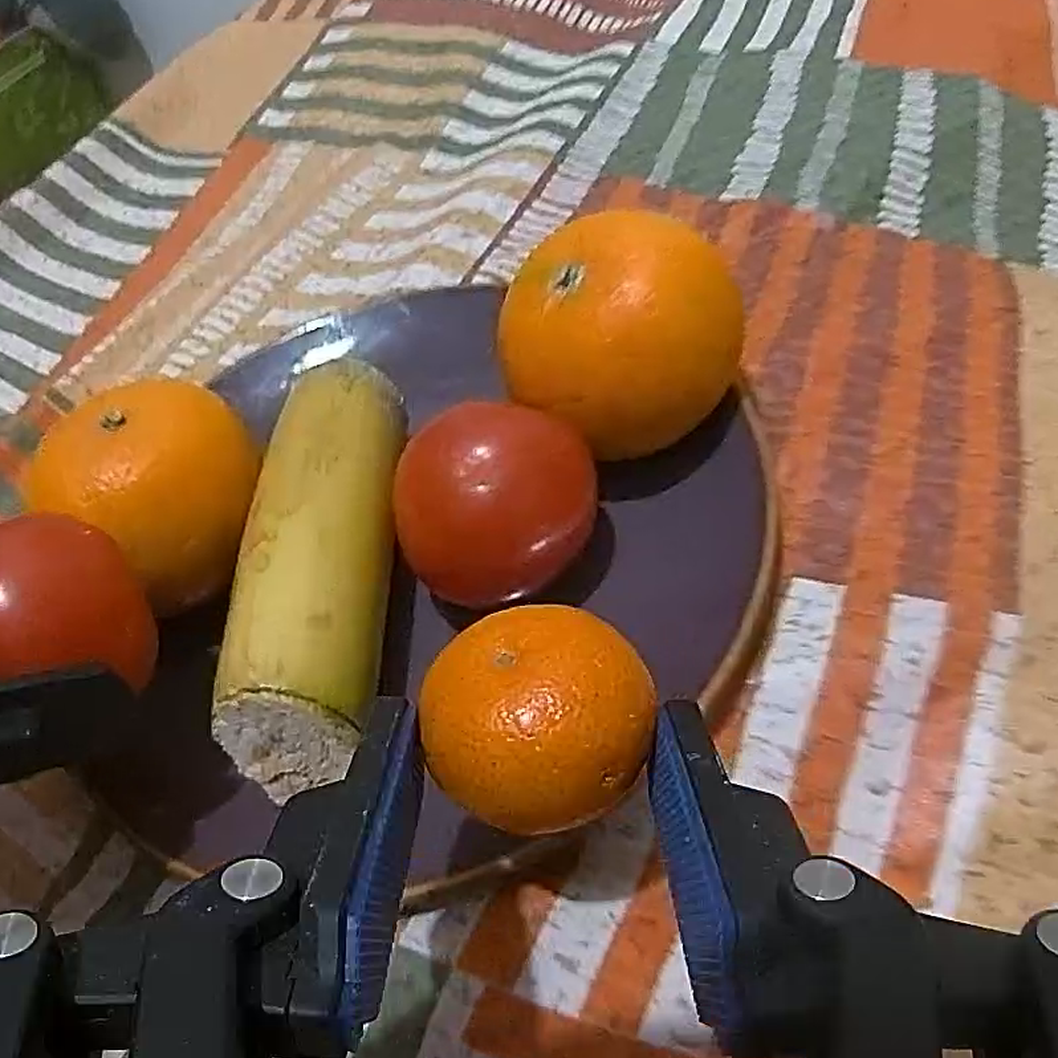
Scanning the image column by column from left to right, which do you reach first, the small mandarin at (540,717) or the big red tomato at (43,605)?
A. the big red tomato
B. the small mandarin
A
If the image is turned a quarter turn counterclockwise, does the big red tomato at (43,605) end up lower or higher than the small mandarin at (540,717)?
A. higher
B. lower
B
